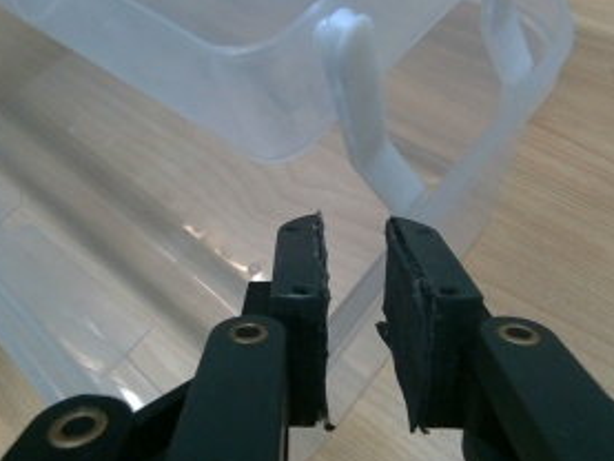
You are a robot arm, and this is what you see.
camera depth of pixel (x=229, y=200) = 25.5cm.
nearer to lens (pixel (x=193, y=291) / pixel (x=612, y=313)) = Pixel (x=612, y=313).
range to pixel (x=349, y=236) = 23.4cm.
